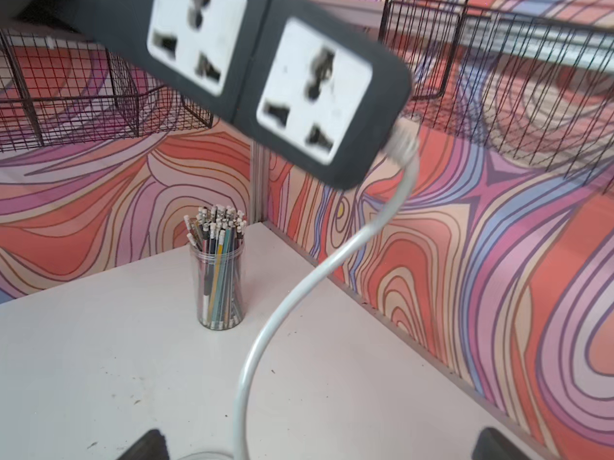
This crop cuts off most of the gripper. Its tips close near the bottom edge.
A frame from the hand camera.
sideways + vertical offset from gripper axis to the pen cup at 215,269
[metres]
0.160m to the left and 0.143m down
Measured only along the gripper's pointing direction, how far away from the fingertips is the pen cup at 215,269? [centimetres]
around 37.6cm
